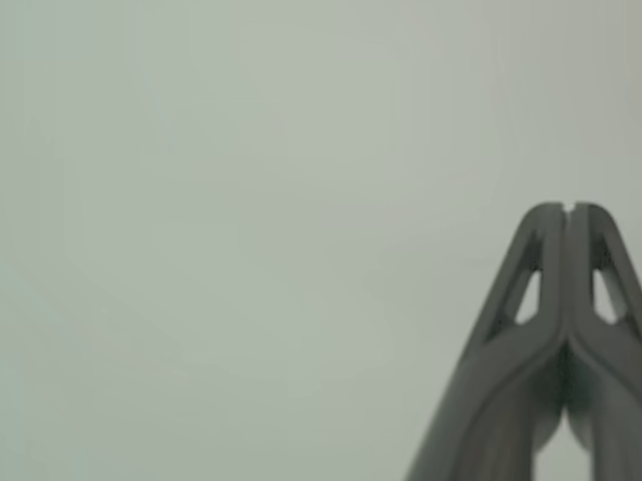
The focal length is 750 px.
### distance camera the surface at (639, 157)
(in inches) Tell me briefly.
The camera is separated from the surface at (639, 157) by 26in.

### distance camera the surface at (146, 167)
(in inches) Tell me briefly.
The camera is separated from the surface at (146, 167) by 30in.

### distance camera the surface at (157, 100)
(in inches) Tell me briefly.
The camera is separated from the surface at (157, 100) by 28in.

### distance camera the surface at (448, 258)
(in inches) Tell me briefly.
The camera is separated from the surface at (448, 258) by 29in.

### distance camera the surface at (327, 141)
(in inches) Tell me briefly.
The camera is separated from the surface at (327, 141) by 28in.

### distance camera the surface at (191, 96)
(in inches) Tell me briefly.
The camera is separated from the surface at (191, 96) by 28in.

